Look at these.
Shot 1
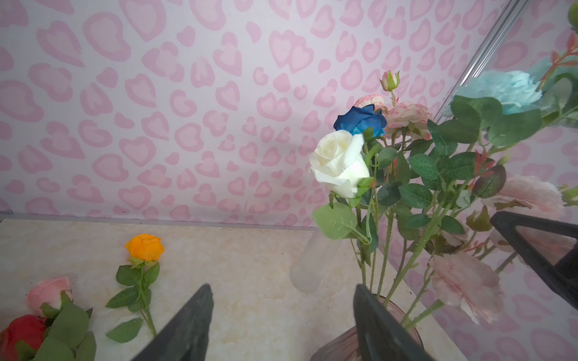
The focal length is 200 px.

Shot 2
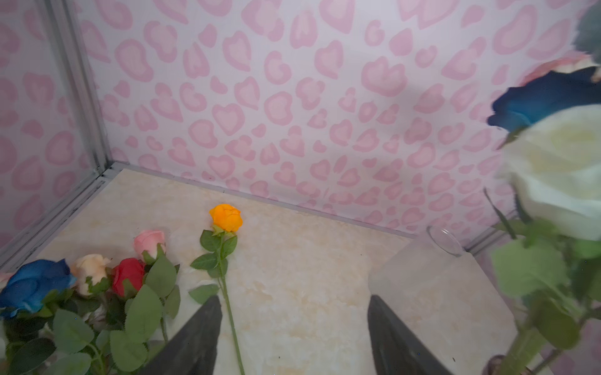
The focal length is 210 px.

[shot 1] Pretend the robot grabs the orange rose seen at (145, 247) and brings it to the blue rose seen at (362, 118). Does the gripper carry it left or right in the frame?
right

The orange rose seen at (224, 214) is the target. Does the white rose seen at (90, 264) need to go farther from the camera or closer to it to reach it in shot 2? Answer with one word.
farther

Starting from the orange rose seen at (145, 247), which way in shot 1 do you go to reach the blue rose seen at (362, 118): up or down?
up

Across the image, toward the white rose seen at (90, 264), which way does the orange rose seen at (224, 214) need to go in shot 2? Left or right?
left

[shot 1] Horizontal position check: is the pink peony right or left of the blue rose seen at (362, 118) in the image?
right

